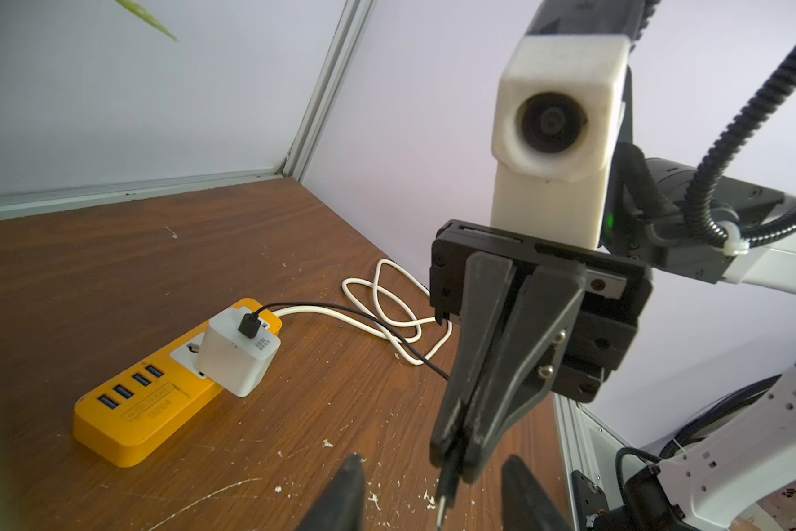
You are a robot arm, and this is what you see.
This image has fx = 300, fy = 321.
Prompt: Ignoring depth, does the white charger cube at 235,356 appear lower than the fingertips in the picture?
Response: no

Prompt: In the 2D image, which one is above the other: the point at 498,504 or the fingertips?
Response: the fingertips

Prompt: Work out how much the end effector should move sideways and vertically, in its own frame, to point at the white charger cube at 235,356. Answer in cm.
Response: 15.2 centimetres to the left, then 6.3 centimetres down

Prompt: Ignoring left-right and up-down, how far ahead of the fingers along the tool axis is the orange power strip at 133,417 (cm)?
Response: 8.7 centimetres

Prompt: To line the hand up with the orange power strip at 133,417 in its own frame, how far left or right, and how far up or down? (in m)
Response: 0.205 metres to the left, then 0.079 metres down

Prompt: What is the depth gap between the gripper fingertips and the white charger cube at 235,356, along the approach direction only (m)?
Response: 0.128 metres

